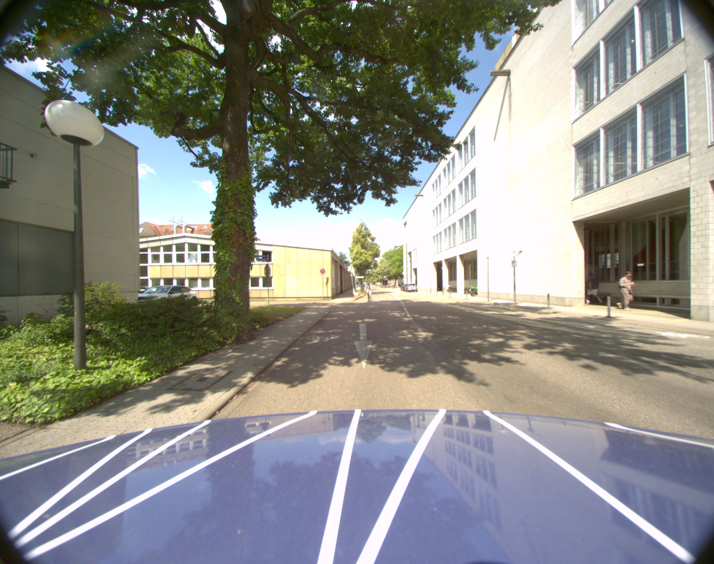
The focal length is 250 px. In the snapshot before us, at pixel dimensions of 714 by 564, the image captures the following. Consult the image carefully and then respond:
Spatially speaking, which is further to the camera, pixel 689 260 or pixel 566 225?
pixel 566 225

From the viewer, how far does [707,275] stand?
332 inches

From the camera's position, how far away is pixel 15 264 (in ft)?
25.1

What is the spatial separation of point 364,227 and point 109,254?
3265 cm

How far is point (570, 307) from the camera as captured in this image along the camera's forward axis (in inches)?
544

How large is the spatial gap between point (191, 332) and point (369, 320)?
6.78 m

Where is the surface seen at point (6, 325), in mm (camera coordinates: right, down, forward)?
(-9440, 1080, 6726)

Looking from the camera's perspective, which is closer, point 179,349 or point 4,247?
point 179,349

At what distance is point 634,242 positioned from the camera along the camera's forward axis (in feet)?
45.5

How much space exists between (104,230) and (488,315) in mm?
16526

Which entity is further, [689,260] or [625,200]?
[625,200]

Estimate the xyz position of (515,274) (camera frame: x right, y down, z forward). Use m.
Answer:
(11.89, -0.77, 18.94)

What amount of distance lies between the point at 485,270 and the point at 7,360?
26406 mm

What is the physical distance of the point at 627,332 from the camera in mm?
7453

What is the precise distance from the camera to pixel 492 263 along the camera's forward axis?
2244 centimetres

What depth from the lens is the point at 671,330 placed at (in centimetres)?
765

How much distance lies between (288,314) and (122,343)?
800 centimetres

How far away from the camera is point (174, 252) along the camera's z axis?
24612mm

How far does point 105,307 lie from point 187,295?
8.89m

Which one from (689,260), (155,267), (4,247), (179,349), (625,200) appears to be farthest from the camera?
(155,267)

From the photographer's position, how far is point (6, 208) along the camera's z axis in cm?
736

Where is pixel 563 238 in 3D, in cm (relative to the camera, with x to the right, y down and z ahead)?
(1179, -265, 1440)

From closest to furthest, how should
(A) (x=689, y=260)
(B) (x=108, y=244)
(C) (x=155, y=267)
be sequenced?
(A) (x=689, y=260)
(B) (x=108, y=244)
(C) (x=155, y=267)
